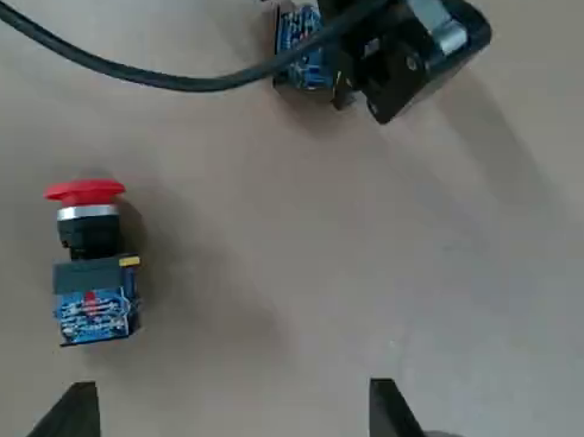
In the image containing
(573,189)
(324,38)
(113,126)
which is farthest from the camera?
(573,189)

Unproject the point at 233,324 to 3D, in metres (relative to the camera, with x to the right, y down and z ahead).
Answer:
(-0.031, 0.057, 0.243)

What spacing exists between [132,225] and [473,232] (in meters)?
0.19

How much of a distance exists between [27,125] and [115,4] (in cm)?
8.5

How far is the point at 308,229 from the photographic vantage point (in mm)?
253

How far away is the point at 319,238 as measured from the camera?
0.831 ft

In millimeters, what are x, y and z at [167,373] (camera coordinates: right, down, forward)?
(-66, 81, 236)

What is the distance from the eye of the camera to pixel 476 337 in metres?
0.26

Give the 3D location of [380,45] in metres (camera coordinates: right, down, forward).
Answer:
(0.033, -0.066, 0.178)

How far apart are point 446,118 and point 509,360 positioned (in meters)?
0.14

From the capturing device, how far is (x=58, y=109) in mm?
246

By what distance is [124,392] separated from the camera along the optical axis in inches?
9.17

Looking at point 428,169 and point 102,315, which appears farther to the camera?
point 428,169

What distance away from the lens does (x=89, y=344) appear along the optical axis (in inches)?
9.20

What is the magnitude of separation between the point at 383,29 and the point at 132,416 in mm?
216

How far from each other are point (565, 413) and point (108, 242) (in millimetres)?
259

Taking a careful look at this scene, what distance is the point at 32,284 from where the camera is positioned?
9.20 inches

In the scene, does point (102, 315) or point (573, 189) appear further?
point (573, 189)

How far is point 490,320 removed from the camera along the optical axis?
258 mm

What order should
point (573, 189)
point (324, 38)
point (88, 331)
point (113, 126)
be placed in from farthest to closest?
point (573, 189)
point (113, 126)
point (88, 331)
point (324, 38)

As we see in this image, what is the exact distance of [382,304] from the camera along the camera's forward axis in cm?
25.3

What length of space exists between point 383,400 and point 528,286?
17.6 centimetres

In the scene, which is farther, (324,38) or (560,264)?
(560,264)
